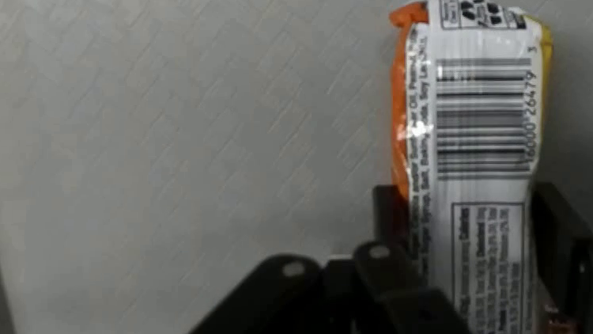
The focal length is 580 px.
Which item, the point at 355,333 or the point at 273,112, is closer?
the point at 355,333

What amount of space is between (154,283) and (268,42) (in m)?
0.101

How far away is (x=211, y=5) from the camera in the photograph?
20.1cm

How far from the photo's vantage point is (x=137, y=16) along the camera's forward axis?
0.674 feet

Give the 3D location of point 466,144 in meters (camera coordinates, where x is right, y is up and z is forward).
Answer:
(0.045, 0.006, 0.150)

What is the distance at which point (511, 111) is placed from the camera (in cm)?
14.7

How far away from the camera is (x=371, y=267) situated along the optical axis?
11.9cm

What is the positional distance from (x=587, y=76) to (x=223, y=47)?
0.415 ft

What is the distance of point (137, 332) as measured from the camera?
232mm

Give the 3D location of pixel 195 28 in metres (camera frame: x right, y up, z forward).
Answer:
(-0.034, 0.048, 0.204)

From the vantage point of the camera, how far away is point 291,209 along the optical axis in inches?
8.41

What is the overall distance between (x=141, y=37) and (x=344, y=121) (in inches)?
2.99

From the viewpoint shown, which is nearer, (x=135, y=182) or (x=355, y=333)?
(x=355, y=333)

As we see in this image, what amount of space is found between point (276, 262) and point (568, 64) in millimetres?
130

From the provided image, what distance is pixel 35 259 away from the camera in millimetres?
230

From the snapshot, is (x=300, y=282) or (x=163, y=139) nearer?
(x=300, y=282)

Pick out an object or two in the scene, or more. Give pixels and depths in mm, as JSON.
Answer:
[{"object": "snack bar", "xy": [481, 118], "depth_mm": 148}]

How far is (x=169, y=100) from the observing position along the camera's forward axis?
0.210 m
